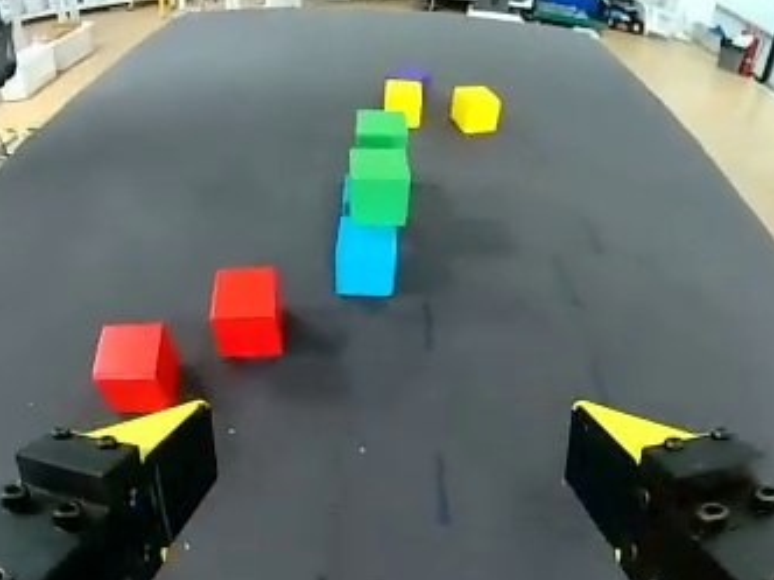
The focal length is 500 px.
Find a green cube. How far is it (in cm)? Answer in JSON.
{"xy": [376, 171], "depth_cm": 24.5}
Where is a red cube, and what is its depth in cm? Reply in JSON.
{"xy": [245, 294], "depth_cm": 21.3}
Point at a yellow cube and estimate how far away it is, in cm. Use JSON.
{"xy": [402, 92], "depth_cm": 40.1}
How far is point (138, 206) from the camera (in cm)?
30.5
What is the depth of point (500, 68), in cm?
54.3
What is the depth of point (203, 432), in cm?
9.7
